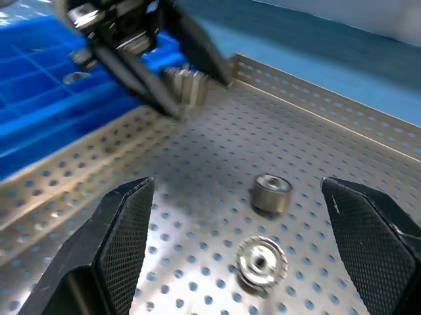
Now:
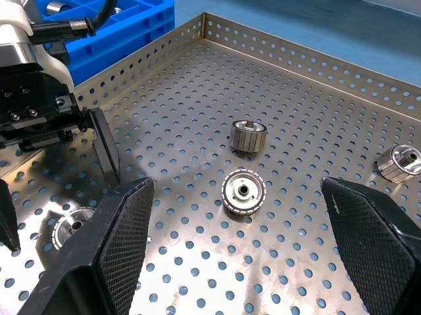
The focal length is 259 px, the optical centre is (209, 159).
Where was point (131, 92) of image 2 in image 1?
[156, 132]
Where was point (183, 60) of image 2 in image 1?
[211, 100]
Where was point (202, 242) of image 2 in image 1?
out of view
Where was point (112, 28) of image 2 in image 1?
hidden
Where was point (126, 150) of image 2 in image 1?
hidden
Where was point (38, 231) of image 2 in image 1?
hidden
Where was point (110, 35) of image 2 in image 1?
hidden
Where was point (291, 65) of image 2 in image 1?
[323, 112]
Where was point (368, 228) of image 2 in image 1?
on the gripper
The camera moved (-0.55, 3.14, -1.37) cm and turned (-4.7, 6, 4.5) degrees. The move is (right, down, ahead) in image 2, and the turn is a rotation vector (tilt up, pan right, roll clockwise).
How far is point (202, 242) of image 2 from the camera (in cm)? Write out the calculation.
Match in image 1: out of view, so can't triangulate
Depth ≈ 21.0 cm
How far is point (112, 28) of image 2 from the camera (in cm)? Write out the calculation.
Match in image 1: hidden, so can't triangulate
Depth ≈ 29.9 cm
